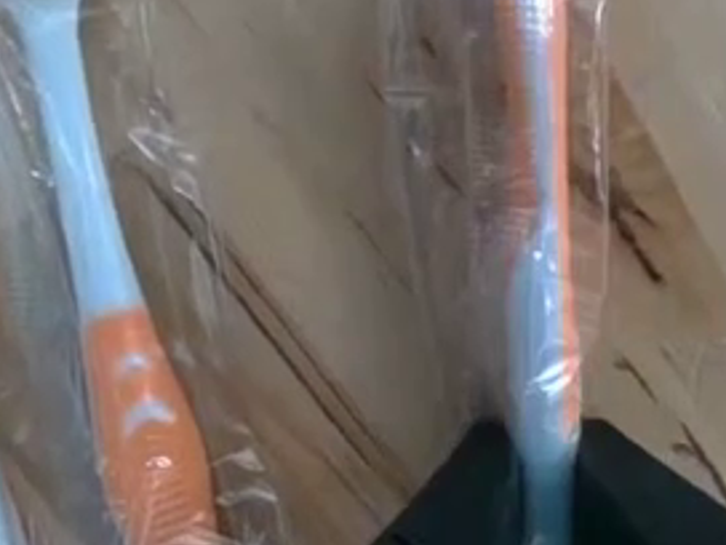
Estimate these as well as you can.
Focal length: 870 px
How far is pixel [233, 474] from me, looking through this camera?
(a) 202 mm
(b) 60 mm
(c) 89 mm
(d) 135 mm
c
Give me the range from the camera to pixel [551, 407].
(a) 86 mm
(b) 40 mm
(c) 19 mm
a
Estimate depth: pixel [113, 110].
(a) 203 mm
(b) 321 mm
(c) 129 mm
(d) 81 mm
d
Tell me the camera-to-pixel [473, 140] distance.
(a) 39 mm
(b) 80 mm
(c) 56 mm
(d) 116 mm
b
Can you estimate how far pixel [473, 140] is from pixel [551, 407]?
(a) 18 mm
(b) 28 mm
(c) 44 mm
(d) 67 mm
b
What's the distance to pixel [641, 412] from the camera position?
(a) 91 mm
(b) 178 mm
a
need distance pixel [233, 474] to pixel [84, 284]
24 mm
